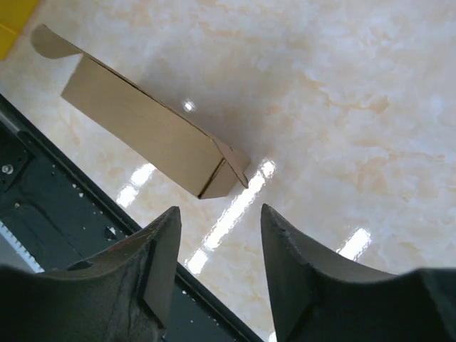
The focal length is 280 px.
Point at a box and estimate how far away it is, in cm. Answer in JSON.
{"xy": [190, 156], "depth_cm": 23.9}
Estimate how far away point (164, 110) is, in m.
0.244
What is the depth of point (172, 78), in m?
0.350
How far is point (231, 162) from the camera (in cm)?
25.7
